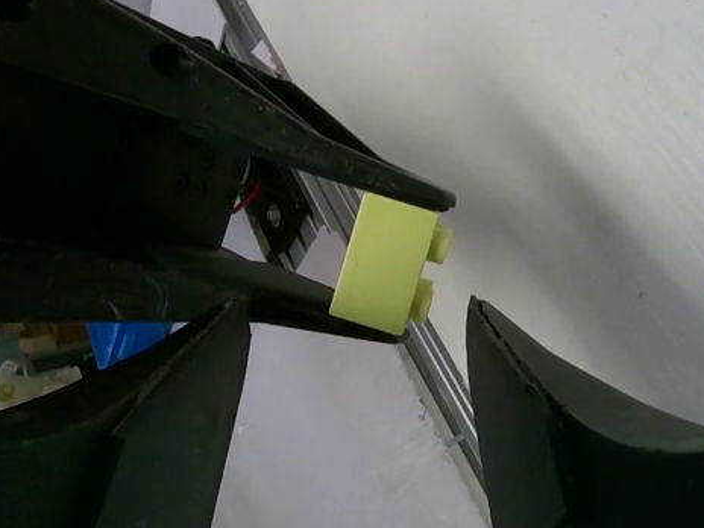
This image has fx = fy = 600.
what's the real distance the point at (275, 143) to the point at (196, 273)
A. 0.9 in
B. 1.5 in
B. 1.5 in
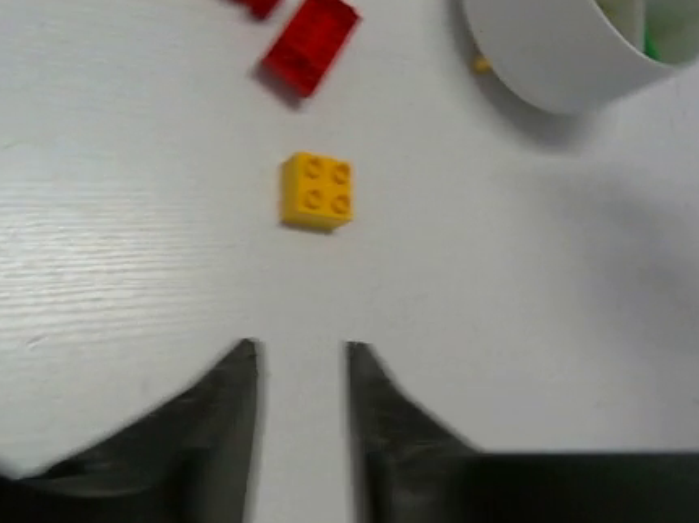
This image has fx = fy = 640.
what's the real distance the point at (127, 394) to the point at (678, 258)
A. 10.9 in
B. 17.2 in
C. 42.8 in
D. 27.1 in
B. 17.2 in
